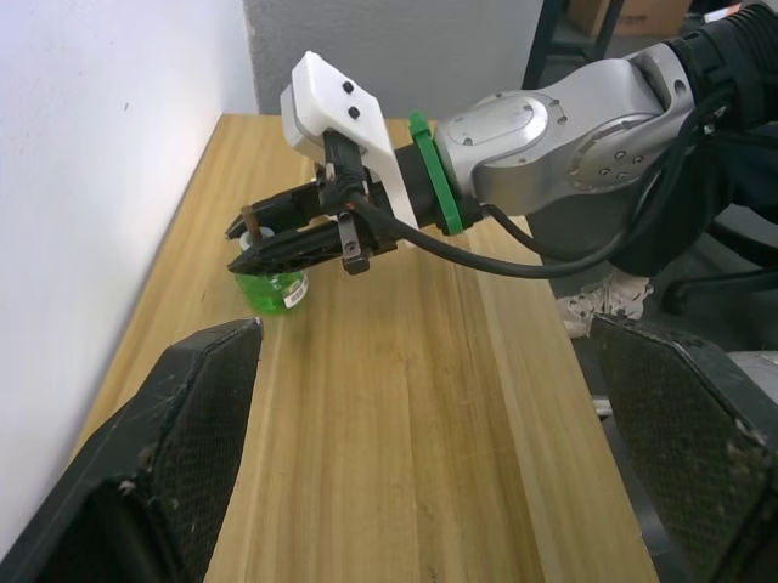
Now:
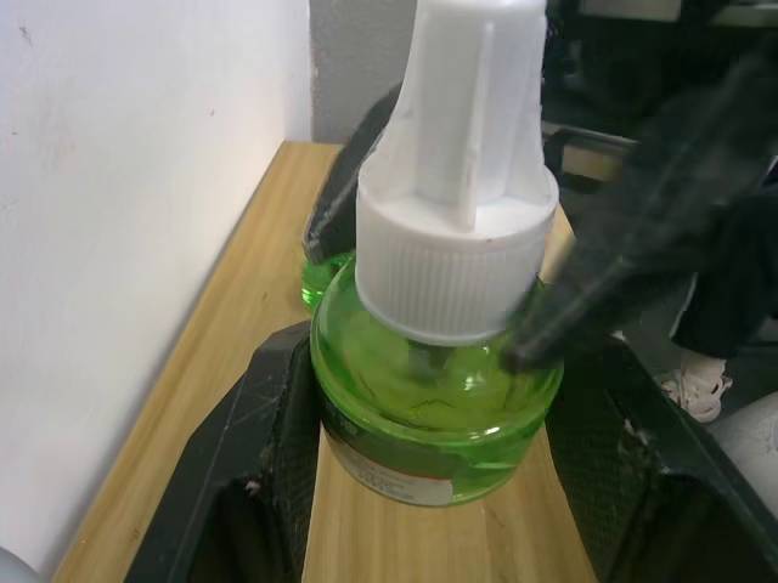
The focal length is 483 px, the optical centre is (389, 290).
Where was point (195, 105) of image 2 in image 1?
[103, 104]
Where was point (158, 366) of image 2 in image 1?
[97, 379]
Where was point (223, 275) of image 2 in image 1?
[159, 275]
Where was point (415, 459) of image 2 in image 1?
out of view
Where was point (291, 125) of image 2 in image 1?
[229, 96]
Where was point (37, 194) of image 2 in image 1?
out of view
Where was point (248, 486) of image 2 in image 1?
on the gripper
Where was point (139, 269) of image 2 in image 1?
[58, 291]
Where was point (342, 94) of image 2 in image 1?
[284, 53]
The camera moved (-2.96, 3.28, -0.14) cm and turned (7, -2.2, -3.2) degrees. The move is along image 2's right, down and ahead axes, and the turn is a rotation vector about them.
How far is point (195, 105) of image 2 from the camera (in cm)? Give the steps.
Match in image 1: (103, 104)
Lens distortion: small
Corrected for the turn = (103, 104) rotated by (-7, 2.2, 3.2) degrees = (147, 158)
Shift in y = 158 - 105 = 53 px
Pixels from centre = 158 - 290 = -132 px
Depth = (focal length * move down - pixels from centre * move ahead) / shift = (483 * 3.28 - (-132) * (-0.14)) / 53 = (1584.24 - 18.48) / 53 = 1565.76 / 53 = 29.5 cm
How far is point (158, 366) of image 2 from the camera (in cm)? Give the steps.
Match in image 1: (97, 379)
Lens distortion: small
Corrected for the turn = (97, 379) rotated by (-7, 2.2, 3.2) degrees = (108, 423)
Shift in y = 423 - 366 = 57 px
Pixels from centre = 423 - 290 = 133 px
Depth = (focal length * move down - pixels from centre * move ahead) / shift = (483 * 3.28 - 133 * (-0.14)) / 57 = (1584.24 - (-18.62)) / 57 = 1602.86 / 57 = 28.1 cm
